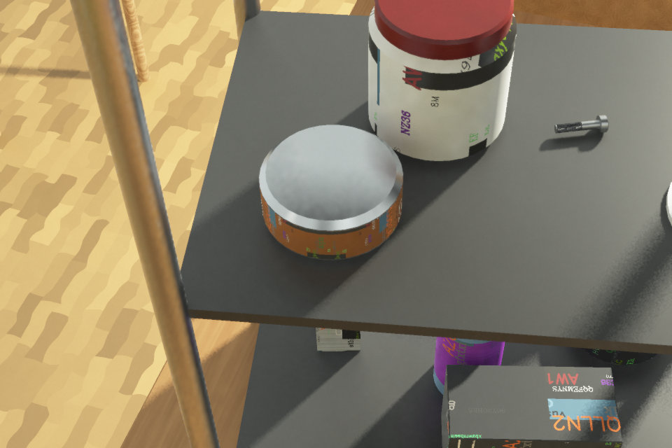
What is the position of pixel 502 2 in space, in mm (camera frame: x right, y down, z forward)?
(97, -129, 607)

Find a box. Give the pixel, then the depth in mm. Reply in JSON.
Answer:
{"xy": [529, 407], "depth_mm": 774}

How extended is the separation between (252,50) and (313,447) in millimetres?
325

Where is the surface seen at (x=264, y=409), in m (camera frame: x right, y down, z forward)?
(-0.060, 0.155, 0.867)

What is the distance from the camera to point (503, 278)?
60.1cm

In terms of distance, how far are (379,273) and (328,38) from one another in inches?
8.43

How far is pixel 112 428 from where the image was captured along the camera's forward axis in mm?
1932

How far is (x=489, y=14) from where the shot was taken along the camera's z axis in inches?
23.65

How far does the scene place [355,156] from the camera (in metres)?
0.618

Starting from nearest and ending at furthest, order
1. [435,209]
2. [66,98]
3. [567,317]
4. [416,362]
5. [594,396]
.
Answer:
[567,317] → [435,209] → [594,396] → [416,362] → [66,98]

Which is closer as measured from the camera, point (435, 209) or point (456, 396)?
point (435, 209)

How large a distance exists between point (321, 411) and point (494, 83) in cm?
35.8

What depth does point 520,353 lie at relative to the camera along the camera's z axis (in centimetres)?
89.7

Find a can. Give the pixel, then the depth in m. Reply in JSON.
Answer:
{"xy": [331, 192], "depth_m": 0.600}

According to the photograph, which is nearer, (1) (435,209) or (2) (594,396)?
(1) (435,209)

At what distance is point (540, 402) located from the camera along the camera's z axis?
776 millimetres

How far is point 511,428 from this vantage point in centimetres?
76.3

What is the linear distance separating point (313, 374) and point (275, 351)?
4.1 cm

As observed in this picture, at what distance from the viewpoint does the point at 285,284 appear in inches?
23.69
